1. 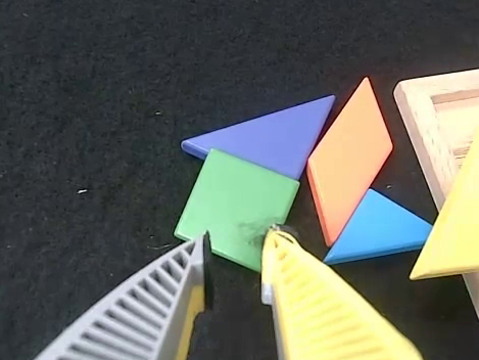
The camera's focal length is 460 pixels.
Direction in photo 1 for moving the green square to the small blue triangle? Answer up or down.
up

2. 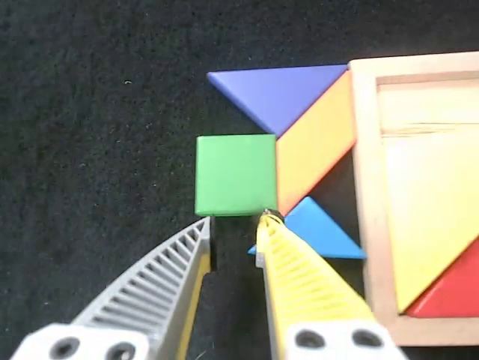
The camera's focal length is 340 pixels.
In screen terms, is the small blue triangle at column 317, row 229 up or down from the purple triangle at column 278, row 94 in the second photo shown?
down

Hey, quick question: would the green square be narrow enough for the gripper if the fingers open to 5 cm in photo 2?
yep

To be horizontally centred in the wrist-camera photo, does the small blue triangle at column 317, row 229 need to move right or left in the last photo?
left

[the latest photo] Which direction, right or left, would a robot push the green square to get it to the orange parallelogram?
right

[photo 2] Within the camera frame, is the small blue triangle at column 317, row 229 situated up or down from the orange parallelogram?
down

